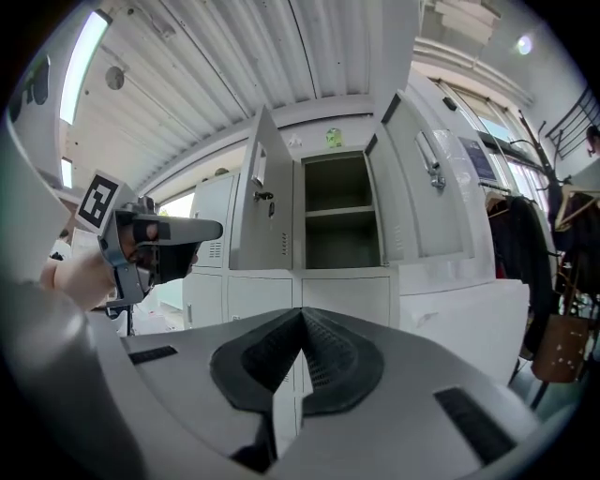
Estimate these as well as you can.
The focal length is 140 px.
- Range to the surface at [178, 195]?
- 193.5 centimeters.
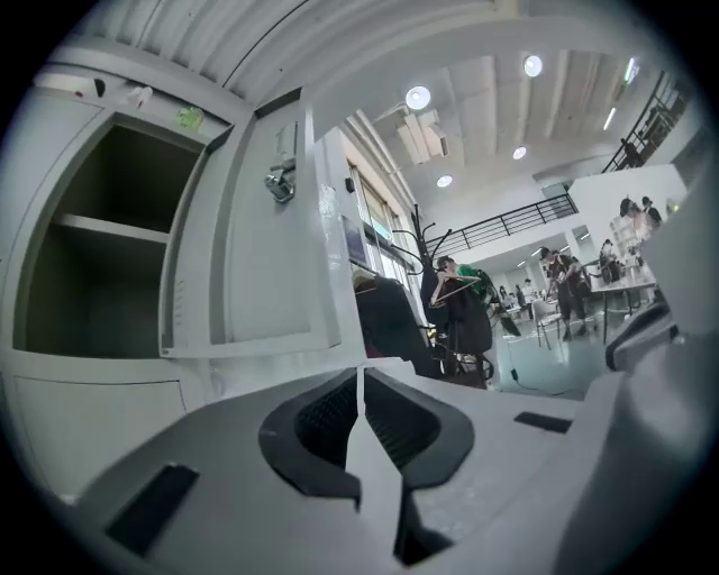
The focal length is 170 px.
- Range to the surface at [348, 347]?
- 47.6 centimeters.
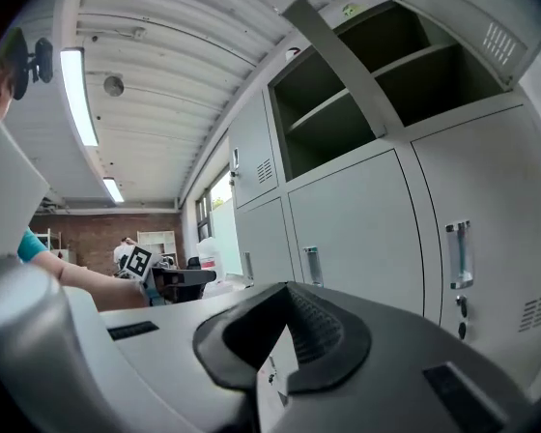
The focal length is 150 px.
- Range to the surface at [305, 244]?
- 34.6 centimeters.
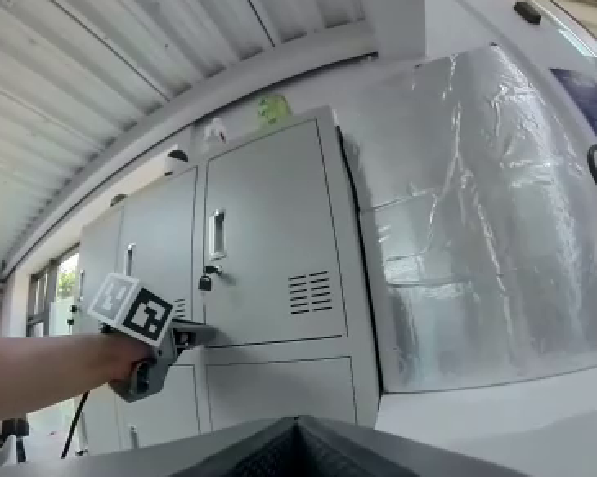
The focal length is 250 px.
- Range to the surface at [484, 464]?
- 4.3 centimeters.
